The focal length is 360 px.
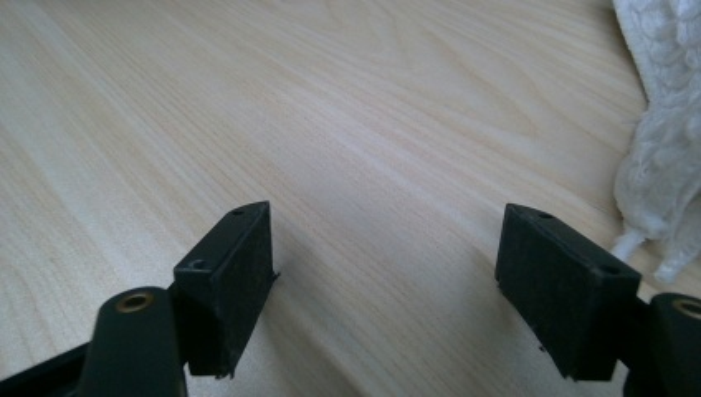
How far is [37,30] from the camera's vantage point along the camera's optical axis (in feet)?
0.531

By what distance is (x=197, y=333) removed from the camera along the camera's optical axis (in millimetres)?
64

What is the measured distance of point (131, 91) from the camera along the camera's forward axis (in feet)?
0.468

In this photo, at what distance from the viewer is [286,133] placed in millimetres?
131

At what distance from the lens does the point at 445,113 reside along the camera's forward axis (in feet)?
0.445

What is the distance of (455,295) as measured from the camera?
0.332ft

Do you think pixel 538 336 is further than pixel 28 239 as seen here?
No

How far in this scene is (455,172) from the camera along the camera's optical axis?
0.401 ft

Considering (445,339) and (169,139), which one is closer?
(445,339)

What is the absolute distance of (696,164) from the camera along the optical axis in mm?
87

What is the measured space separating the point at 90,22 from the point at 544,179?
0.206 meters

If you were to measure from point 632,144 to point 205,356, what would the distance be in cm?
14.6

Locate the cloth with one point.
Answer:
(660, 124)

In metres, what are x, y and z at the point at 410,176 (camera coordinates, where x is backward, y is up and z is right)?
(-0.122, 0.007, 0.021)

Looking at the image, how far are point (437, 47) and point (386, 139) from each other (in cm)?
5.7

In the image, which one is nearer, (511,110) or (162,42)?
(511,110)

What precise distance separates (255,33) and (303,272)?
11.4 cm

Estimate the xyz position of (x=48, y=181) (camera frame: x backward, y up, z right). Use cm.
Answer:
(-12.1, 0.6, -10.3)
